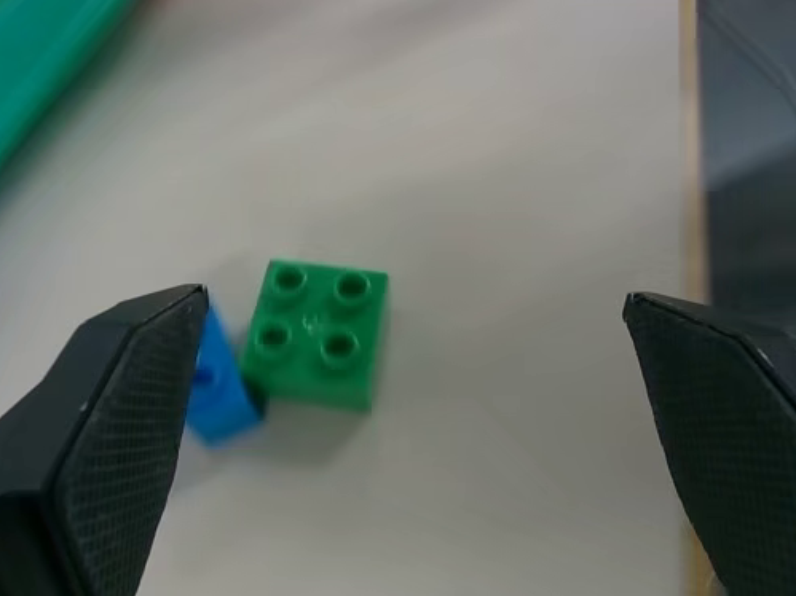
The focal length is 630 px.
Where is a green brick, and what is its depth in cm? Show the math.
Location: (319, 314)
Edge pixels: (303, 401), (324, 267)
Size in pixels = √((324 − 303)² + (401 − 267)²) = 136 px
Real size ≈ 3.6 cm
Distance = focal length × real size ÷ size in pixels = 630 × 3.6 ÷ 136 = 16.7 cm
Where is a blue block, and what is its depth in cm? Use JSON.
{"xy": [220, 410], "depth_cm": 15.0}
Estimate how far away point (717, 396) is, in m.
0.076
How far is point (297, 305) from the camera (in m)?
0.165
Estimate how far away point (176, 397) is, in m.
0.087
